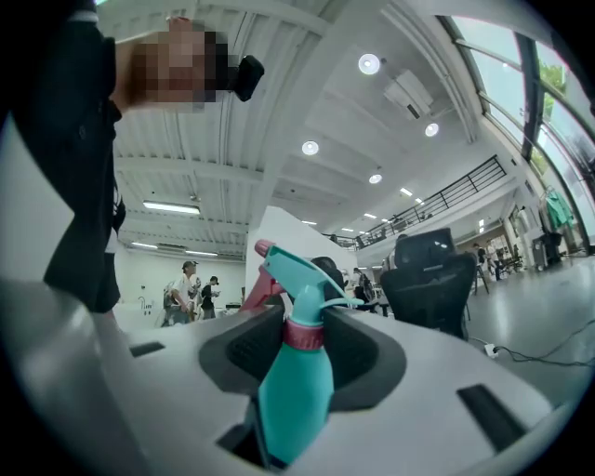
How far from the camera would you say the spot at pixel column 379, row 129 is?
a. 3.39 m
b. 2.01 m
a

is the spot at pixel column 284, row 130 more distant from the lens than the spot at pixel column 395, row 168
a. No
b. Yes
a

Measure how far the spot at pixel column 379, row 129 and the spot at pixel column 395, row 168 are from each other.
a. 7.38 m
b. 1.01 m
c. 3.80 m
d. 1.96 m
d

How far is the spot at pixel column 260, row 138 from me, looking through this camera?
a. 3.08 m
b. 1.52 m
c. 6.26 m
b

What is the distance between the spot at pixel column 401, row 159 and the spot at pixel column 260, row 138, measured point to point?
a. 7.79 m
b. 5.46 m
c. 11.12 m
b

For this image, is the camera closer to the spot at pixel column 232, row 121 or not, when compared with the spot at pixel column 231, row 189?
a. Yes
b. No
a

